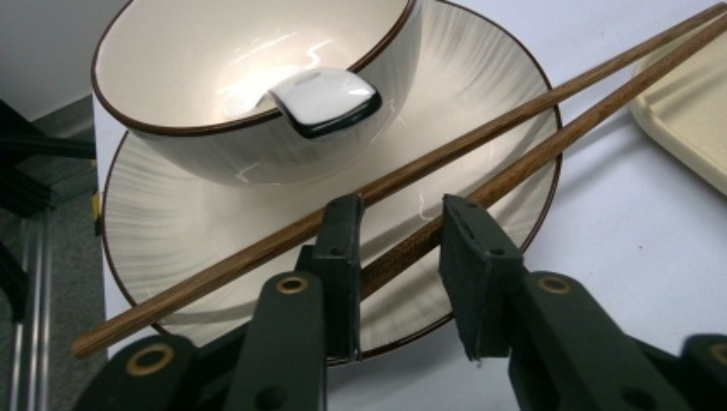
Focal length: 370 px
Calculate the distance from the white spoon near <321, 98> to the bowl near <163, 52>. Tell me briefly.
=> Roughly 0.112 meters.
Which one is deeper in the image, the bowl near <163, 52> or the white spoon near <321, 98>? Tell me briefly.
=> The bowl is deeper.
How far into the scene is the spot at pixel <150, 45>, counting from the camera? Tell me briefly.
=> The depth is 0.146 meters.
